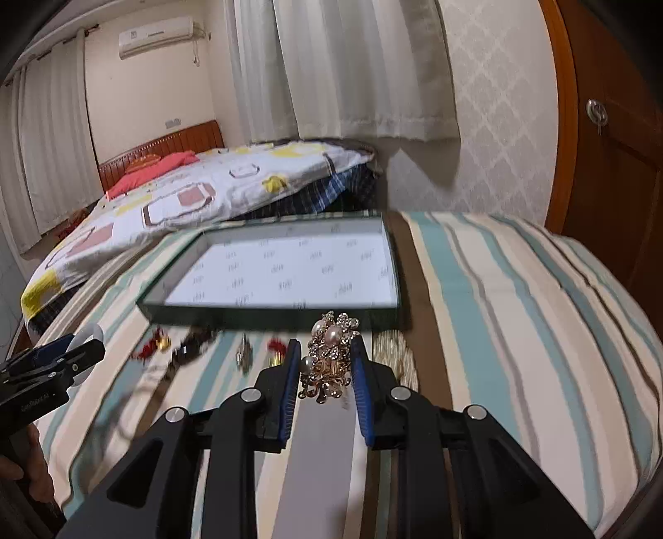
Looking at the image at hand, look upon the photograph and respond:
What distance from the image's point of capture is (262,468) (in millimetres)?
147

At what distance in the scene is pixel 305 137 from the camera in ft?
3.78

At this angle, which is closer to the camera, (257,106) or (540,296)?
(540,296)

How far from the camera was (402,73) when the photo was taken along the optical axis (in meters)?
0.57

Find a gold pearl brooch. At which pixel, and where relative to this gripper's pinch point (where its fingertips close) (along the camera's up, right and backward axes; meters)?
(332, 353), offset (0.001, 0.003, 0.002)

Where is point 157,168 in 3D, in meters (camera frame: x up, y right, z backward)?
(0.998, -1.432, -1.681)

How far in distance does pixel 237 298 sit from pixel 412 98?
775 millimetres

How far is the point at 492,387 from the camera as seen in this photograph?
169 mm

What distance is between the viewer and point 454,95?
567mm

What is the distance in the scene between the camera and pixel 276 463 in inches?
5.94

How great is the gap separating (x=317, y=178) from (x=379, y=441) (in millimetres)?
920

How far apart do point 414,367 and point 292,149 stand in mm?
1112

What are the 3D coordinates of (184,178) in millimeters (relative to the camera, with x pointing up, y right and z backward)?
(506, -671, -1014)

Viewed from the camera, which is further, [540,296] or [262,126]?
[262,126]

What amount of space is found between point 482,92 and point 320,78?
25.68 inches

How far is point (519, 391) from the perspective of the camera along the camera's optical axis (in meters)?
0.16

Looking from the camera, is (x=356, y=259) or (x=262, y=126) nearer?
(x=356, y=259)

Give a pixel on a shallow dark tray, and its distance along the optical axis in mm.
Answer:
(269, 317), 249 mm

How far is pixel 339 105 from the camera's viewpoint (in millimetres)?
817
